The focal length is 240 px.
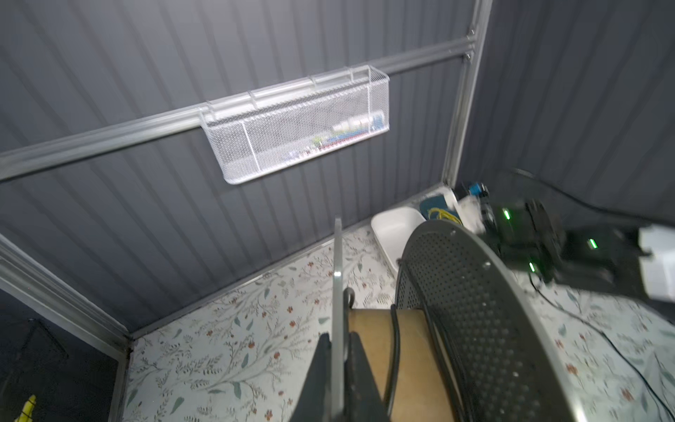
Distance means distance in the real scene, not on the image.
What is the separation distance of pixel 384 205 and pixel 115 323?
874 mm

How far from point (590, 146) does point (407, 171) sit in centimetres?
46.4

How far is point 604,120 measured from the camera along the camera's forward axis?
1.730 feet

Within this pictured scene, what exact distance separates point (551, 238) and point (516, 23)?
0.595m

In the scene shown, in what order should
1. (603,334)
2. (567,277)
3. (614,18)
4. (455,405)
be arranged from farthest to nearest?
(603,334)
(614,18)
(567,277)
(455,405)

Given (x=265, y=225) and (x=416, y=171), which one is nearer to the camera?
(x=265, y=225)

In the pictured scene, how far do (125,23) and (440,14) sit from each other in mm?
693

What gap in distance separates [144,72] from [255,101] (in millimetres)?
189

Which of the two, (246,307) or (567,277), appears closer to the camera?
(567,277)

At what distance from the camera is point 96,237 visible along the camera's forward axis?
0.515 meters

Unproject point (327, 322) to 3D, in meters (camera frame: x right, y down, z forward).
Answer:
(-0.026, 0.263, 0.603)

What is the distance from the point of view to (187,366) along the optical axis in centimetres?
56.5

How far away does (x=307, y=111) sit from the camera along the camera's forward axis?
0.468m

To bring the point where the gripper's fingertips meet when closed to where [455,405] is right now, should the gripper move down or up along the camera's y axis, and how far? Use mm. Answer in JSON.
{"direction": "down", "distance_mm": 26}

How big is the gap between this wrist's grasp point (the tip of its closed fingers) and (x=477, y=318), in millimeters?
60

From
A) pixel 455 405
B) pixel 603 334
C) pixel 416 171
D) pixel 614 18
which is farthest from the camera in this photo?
pixel 416 171

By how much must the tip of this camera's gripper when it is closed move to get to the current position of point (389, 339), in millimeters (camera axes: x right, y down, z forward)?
(26, 9, 24)

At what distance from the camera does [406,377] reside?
10.8 cm

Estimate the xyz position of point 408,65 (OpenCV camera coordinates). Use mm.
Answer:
(191, -369, 640)

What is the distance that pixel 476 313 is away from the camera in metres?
0.100

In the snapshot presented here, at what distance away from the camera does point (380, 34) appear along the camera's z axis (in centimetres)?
58.0

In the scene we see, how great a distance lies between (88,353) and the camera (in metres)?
0.556

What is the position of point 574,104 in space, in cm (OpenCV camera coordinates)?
(56.3, -23.9, 56.3)

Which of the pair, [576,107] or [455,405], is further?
[576,107]

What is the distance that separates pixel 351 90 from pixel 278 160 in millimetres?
200

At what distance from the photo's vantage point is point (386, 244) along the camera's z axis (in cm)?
75.5

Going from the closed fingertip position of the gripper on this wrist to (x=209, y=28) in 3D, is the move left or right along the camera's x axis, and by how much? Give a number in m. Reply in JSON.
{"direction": "left", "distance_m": 0.234}
